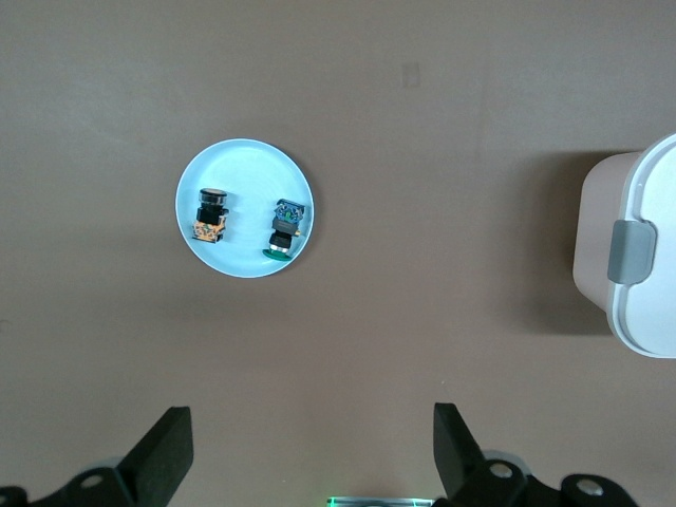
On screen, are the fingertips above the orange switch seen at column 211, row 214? No
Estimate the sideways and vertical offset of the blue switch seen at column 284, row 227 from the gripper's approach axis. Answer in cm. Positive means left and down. (6, -7)
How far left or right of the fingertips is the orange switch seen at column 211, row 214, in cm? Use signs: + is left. 16
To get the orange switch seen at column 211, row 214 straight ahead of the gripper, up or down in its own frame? up
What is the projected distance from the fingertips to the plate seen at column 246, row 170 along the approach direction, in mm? 396
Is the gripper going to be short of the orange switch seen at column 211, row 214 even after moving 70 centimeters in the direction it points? No
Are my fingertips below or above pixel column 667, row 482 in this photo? Above
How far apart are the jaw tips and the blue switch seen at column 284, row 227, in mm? 389
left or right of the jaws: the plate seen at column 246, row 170 left
